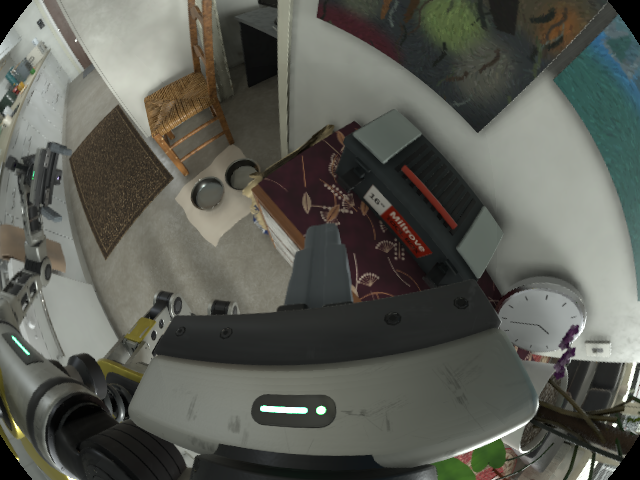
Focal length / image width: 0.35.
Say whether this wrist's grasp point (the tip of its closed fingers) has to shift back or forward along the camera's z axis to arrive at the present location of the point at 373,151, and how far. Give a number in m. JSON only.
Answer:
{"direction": "forward", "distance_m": 0.257}

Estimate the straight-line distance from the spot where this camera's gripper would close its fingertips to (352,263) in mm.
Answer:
378

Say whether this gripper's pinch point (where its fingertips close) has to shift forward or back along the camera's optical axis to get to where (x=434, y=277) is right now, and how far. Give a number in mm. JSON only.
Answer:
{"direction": "forward", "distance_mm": 288}

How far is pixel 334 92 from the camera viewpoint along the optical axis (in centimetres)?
59.8

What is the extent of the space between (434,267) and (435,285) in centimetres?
4.0

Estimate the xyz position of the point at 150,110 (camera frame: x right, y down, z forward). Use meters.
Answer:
(-0.963, -0.736, 0.876)

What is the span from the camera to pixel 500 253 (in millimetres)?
489

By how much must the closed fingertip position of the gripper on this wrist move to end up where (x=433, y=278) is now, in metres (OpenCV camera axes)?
(0.242, 0.085, 0.287)

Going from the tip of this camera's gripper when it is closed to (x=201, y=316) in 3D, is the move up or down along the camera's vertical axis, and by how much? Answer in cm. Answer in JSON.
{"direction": "down", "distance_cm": 3.0}

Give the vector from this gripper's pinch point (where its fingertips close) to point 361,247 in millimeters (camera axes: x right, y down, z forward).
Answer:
(96, 20, 378)

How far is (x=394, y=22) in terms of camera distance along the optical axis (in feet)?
0.910

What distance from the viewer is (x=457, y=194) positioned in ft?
1.387

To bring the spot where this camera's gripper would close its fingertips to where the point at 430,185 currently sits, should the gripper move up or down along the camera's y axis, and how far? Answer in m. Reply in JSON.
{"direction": "up", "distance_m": 0.110}

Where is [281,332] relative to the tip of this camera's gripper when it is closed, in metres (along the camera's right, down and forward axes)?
(-0.014, 0.028, -0.092)

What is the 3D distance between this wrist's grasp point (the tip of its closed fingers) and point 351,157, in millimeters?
362

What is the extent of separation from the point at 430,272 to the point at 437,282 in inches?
1.14

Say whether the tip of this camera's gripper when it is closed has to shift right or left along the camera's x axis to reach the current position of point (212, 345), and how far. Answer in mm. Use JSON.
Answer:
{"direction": "left", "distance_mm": 36}

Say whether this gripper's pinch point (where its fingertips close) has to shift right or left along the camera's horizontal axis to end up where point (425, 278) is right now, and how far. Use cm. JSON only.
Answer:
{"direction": "right", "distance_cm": 22.1}

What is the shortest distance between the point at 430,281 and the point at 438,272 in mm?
35

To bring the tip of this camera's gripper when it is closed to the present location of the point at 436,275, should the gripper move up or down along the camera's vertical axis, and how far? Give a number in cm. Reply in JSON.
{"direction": "down", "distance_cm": 7.9}
